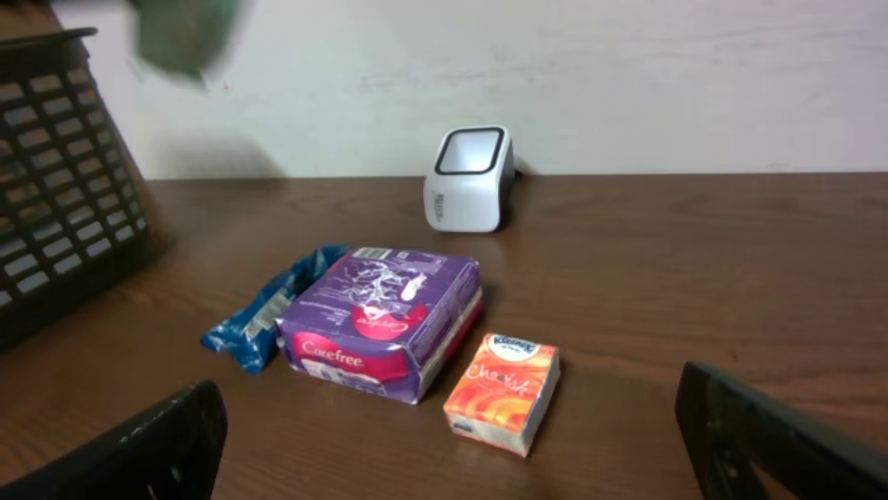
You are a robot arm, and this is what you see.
Q: Do I correct left or right to get aligned with the blue packet at (242,335)? Tell me briefly.
A: Hmm, left.
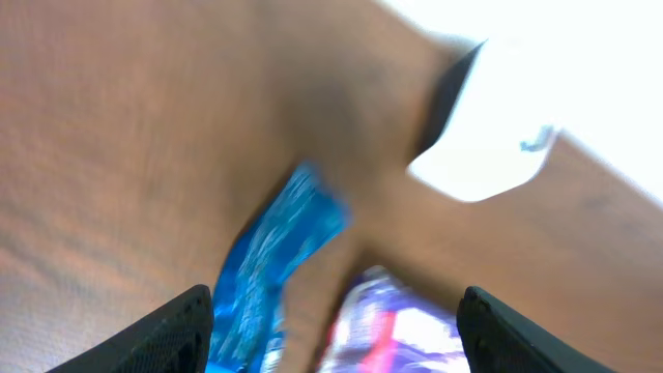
Q: Do I correct left or right to get aligned with the blue packet at (303,221)? Tell me briefly.
A: Hmm, left.
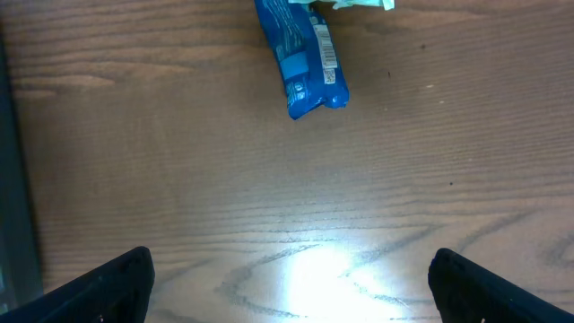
Q: Do I correct left or right to get aligned with the barcode at (321,31)? Tell me briefly.
A: Hmm, right.
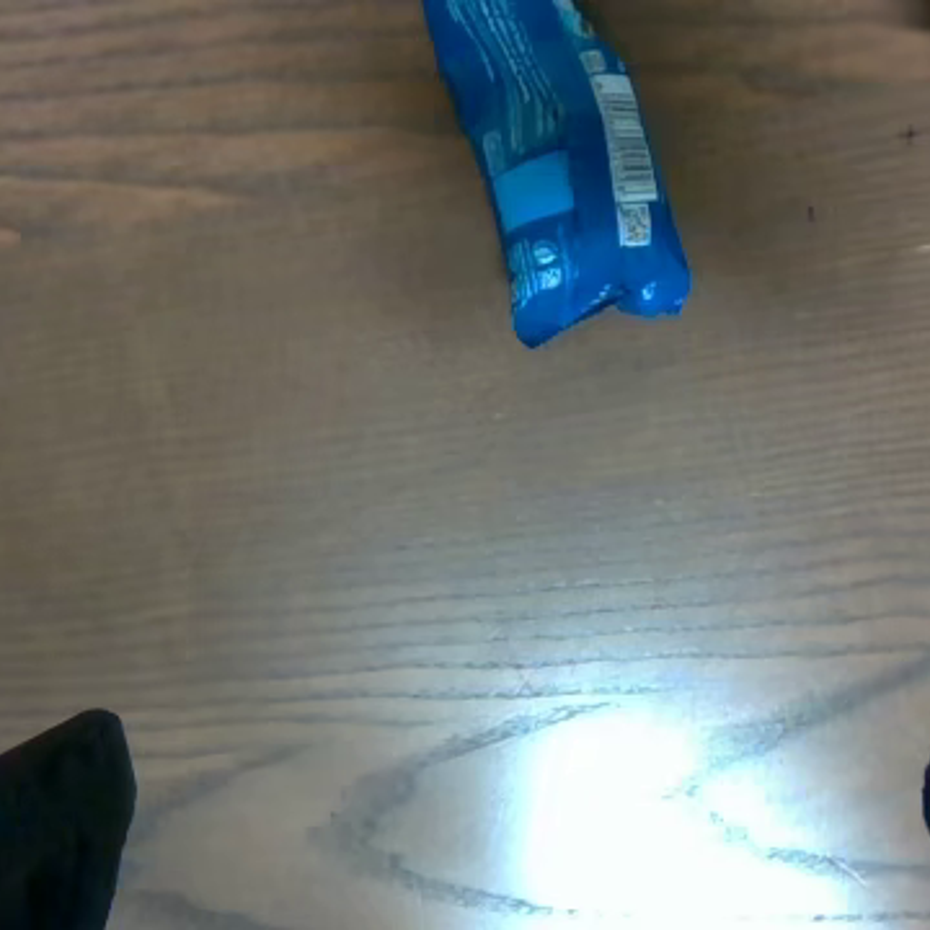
Q: Do I correct left or right to get aligned with the barcode at (616,102)? Tell me briefly.
A: Hmm, right.
